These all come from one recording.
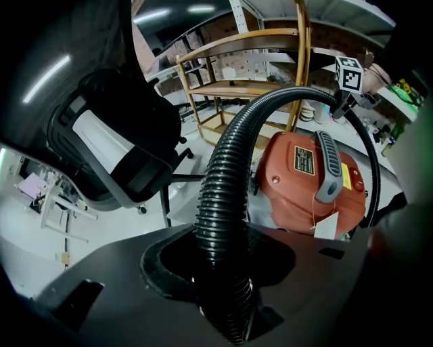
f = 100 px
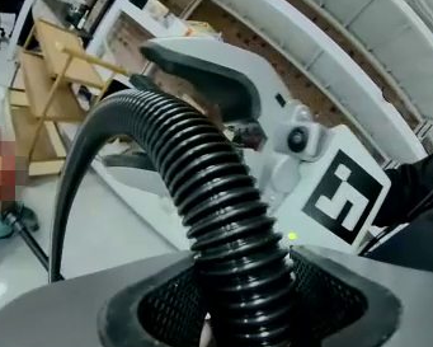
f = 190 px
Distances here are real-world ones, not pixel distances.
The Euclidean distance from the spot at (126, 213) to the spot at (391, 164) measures 77.5 inches.
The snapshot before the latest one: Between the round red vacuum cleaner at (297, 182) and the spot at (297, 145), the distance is 3.4 inches.
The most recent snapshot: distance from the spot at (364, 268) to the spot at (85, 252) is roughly 47.3 inches
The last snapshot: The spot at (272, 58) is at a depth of 48.0 inches.
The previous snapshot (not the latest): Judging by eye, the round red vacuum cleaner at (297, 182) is 5.3 inches from the camera.
